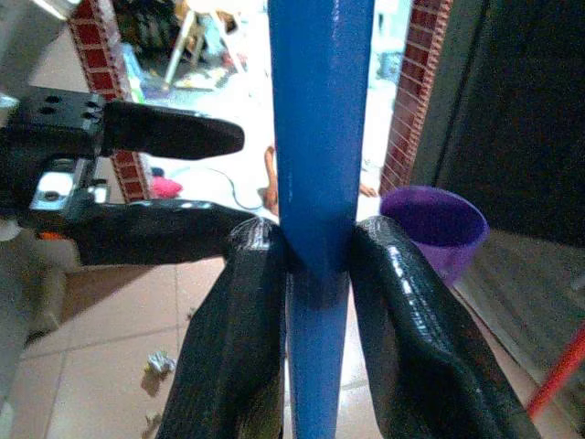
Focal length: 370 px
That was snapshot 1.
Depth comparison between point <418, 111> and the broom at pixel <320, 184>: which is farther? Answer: point <418, 111>
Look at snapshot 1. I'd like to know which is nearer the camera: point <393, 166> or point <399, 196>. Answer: point <399, 196>
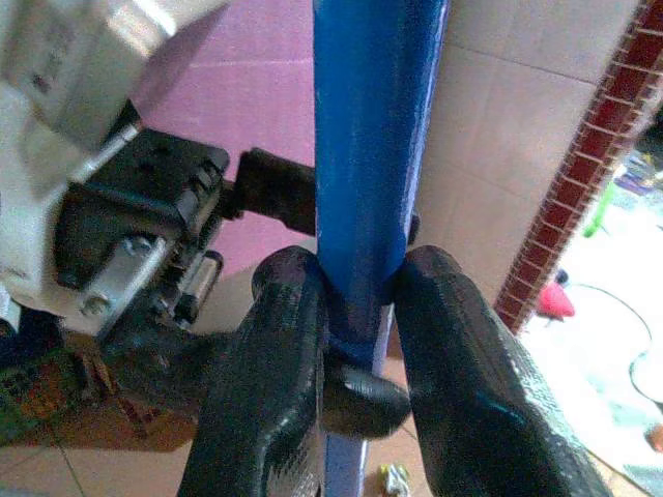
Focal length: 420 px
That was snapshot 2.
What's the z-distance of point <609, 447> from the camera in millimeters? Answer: about 895 mm
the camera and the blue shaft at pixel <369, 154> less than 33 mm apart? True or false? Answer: false
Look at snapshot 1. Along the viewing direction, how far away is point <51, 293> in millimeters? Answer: about 992 mm
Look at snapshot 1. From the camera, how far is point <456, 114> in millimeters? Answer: about 1133 mm
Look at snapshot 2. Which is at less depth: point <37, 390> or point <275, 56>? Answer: point <275, 56>
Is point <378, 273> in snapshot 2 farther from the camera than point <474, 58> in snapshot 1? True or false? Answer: false
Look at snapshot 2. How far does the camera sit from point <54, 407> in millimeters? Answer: about 877 mm
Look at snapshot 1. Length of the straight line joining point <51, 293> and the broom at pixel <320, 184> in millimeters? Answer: about 1144 mm
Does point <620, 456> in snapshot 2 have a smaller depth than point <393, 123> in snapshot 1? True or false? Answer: true
